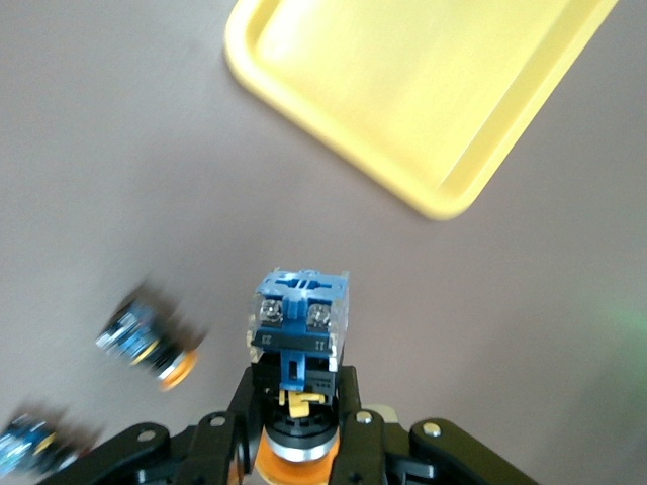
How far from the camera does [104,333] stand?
0.33 m

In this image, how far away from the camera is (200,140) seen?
327mm

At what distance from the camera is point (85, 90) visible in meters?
0.30

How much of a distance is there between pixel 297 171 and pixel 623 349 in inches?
19.95

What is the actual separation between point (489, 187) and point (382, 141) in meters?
0.13

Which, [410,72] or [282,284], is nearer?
[282,284]

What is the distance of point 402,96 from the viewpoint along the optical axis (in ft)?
1.17

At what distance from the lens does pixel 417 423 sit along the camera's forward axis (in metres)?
0.11

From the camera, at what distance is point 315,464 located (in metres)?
0.14

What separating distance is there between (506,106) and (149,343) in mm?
393

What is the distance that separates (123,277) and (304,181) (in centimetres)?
18.3

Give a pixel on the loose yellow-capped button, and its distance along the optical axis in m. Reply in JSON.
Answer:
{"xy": [153, 345], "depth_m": 0.337}

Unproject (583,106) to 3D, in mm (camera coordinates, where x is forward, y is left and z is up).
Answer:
(400, -267, 142)

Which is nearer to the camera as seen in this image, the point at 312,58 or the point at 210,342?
the point at 312,58

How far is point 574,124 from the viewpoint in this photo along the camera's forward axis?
1.328ft

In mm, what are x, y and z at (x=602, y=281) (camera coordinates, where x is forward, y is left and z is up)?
(480, -342, -46)

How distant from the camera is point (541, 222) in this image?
1.417ft

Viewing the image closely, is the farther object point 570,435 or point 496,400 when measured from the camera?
point 570,435
